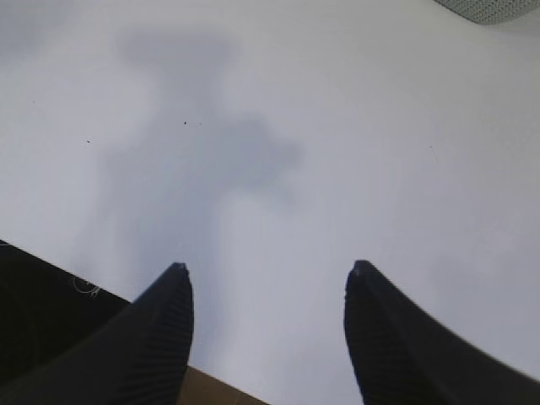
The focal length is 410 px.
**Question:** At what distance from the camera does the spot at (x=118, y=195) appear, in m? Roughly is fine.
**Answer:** 0.36 meters, roughly.

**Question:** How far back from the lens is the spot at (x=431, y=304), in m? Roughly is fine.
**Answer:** Approximately 0.38 meters.

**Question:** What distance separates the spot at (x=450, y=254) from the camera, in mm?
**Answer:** That's 389 millimeters.

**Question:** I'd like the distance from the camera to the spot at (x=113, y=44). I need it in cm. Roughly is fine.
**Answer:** Roughly 38 centimeters from the viewpoint.

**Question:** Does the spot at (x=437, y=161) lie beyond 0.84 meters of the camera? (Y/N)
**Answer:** N

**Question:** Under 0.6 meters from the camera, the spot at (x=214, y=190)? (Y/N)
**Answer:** Y

